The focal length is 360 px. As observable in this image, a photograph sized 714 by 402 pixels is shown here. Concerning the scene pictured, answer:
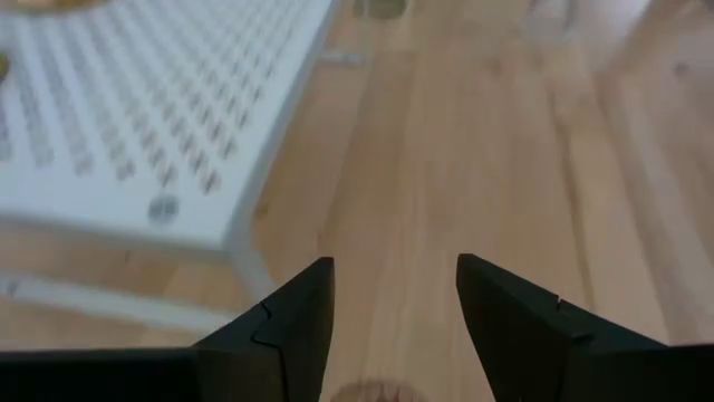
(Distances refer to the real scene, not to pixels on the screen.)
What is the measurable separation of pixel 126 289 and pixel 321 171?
165 mm

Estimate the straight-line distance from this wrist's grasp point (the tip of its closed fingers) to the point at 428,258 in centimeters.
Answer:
15.6

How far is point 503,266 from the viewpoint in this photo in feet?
0.842

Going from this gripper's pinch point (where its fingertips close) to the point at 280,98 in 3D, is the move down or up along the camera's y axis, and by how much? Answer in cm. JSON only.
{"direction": "up", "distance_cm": 6.3}

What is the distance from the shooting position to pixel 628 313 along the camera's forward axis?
0.238 meters

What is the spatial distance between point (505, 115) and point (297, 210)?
0.722 feet

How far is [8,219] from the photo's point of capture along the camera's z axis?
11.7 cm

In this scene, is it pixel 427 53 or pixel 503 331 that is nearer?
pixel 503 331

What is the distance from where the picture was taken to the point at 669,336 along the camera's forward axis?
0.752ft

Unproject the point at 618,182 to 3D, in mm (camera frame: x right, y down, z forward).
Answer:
(218, -19, 302)

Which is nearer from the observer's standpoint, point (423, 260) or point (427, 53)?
point (423, 260)

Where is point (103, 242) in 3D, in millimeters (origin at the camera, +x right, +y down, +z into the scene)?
(-84, 13, 117)

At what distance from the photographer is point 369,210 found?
0.283 metres

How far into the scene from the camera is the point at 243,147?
133mm

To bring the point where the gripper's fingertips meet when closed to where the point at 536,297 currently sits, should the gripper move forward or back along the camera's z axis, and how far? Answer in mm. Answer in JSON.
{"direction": "back", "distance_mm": 35}

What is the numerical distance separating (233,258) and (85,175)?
2.40 inches

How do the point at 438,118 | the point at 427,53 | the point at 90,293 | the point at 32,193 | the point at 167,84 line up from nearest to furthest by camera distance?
1. the point at 32,193
2. the point at 167,84
3. the point at 90,293
4. the point at 438,118
5. the point at 427,53

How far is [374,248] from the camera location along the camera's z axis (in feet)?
0.865

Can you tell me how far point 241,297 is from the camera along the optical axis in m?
0.242

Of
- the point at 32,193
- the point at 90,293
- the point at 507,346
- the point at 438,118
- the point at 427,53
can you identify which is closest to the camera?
the point at 507,346

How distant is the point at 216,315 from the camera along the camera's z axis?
0.234 meters

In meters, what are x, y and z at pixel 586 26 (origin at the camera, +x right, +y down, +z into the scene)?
(0.282, -0.222, 0.445)

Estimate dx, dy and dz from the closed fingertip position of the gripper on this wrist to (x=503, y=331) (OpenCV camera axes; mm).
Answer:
(21, 8, -31)

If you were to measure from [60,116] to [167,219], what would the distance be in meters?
0.074

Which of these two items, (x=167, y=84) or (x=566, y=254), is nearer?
(x=167, y=84)

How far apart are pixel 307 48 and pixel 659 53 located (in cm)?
45.5

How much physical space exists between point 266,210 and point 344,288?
0.292 feet
